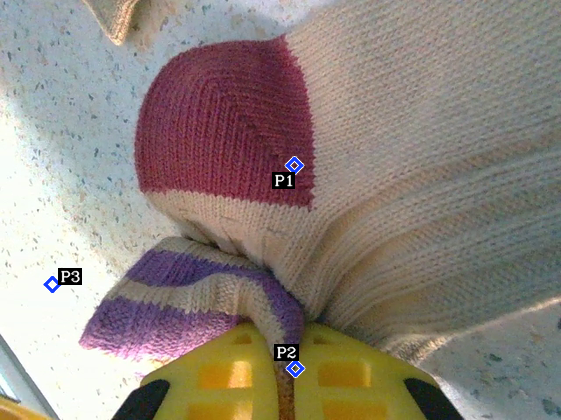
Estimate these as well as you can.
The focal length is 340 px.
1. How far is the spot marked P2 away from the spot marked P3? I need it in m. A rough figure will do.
Around 0.18 m.
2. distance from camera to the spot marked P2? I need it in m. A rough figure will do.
Around 0.07 m.
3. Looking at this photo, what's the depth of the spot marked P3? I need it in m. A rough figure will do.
Around 0.19 m.
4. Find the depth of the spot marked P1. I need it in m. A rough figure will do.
Around 0.08 m.
